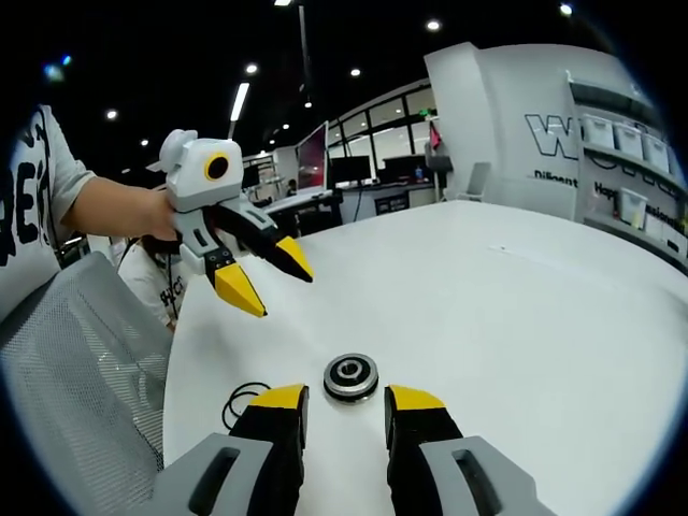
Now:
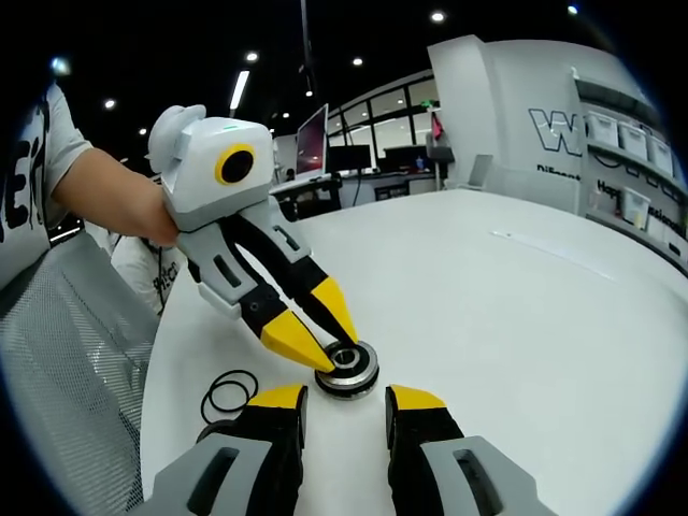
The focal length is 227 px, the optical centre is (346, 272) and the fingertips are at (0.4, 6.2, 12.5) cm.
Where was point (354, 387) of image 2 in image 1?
[356, 394]
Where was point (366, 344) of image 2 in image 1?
[367, 357]
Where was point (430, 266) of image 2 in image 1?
[427, 281]
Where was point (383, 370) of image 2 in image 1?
[382, 376]
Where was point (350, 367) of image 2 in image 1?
[354, 377]
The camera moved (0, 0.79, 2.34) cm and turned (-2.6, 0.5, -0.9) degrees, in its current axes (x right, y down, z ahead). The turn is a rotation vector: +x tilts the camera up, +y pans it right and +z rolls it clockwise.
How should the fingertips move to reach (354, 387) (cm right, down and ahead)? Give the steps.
Match in image 1: (356, 394)
Lens distortion: small
With the camera's turn undone = (356, 394) rotated by (2.6, -0.5, 0.9) degrees = (352, 381)
Parallax in y = 381 - 387 = -6 px, too small to triangulate
Estimated depth ≈ 12.5 cm
Right of the camera ≈ 0.5 cm
Down from the camera ≈ 6.9 cm
Offset = (right, down, depth) - fingertips = (0.5, 6.9, 12.5) - (0.4, 6.2, 12.5) = (0.1, 0.7, 0.0) cm
If I closed now, would that point be between the fingertips? yes
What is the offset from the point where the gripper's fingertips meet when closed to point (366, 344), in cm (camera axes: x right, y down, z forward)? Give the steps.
Match in image 1: (367, 357)
Lens distortion: small
With the camera's turn undone = (367, 357) rotated by (2.6, -0.5, 0.9) degrees = (363, 346)
Parallax in x = 363 - 366 = -3 px, too small to triangulate
Estimated depth ≈ 15.1 cm
Right of the camera ≈ 1.3 cm
Down from the camera ≈ 5.0 cm
Offset = (right, down, depth) - fingertips = (1.3, 5.0, 15.1) - (0.4, 6.2, 12.5) = (0.9, -1.2, 2.6) cm
If I closed now, would that point be between the fingertips? no
